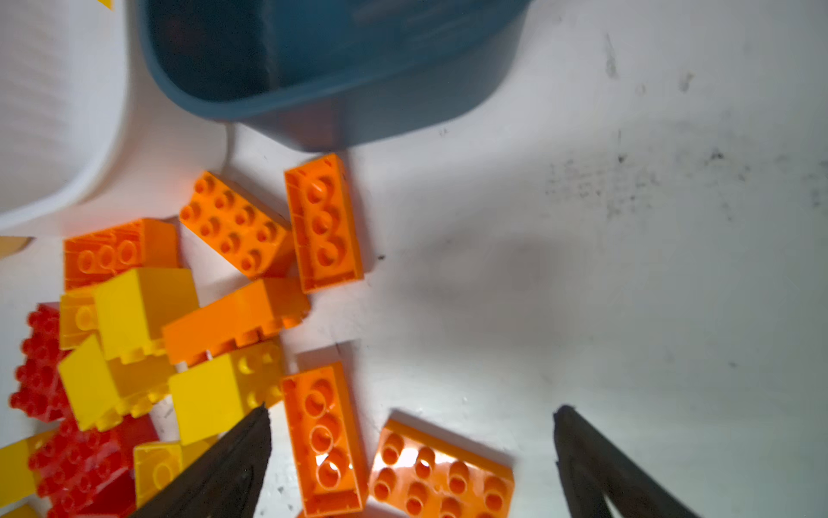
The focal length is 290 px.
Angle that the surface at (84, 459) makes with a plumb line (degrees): 88 deg
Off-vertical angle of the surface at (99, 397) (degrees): 88 deg
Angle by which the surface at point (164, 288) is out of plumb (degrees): 0 deg
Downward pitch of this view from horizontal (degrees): 77 deg
